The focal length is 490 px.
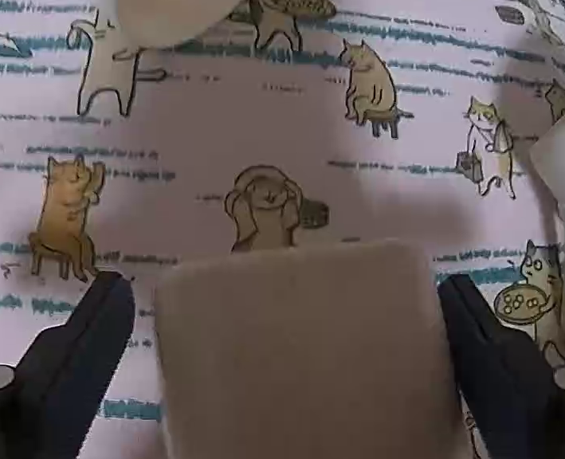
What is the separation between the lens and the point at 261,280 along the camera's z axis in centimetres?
9.5

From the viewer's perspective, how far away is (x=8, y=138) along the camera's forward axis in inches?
6.16

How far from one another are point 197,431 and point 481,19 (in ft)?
0.746

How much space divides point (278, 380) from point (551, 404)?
0.049 meters

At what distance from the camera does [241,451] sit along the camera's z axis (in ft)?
0.280

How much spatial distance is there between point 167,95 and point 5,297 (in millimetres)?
94

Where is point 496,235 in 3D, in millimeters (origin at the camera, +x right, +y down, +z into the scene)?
(85, 5, 183)

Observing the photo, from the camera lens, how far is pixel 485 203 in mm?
186

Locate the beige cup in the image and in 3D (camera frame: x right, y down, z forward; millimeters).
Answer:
(316, 423), at (6, 37, 87)

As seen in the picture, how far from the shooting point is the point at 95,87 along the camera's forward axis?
0.169 meters

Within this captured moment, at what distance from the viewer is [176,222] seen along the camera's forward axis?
16.1 centimetres

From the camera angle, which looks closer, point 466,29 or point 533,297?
point 533,297

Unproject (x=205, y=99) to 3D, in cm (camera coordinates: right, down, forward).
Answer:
(-2.9, -4.8, 17.6)

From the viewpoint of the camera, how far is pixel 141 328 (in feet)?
0.491

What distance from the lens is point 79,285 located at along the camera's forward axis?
0.149 metres

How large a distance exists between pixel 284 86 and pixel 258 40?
2.4cm

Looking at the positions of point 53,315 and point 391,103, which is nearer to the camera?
point 53,315

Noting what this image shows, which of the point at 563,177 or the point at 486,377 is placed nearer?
the point at 486,377
